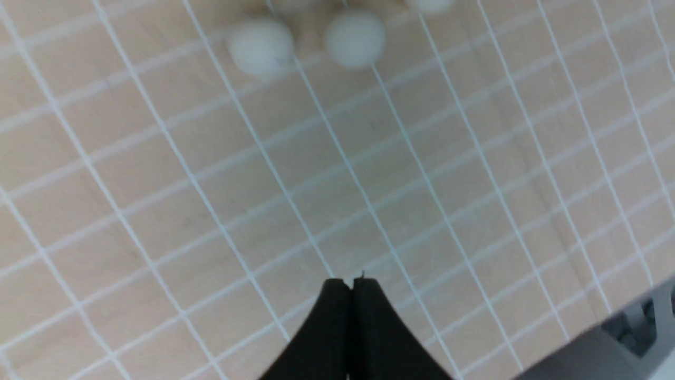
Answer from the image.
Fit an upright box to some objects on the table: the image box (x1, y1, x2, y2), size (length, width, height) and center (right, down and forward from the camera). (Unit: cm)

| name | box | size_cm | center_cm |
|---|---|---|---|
| white ball | [227, 18, 294, 79] | [3.8, 3.3, 1.6] | [-4.8, -8.8, 29.9] |
| white ball | [324, 9, 386, 69] | [3.6, 3.5, 1.7] | [1.1, -9.9, 31.5] |

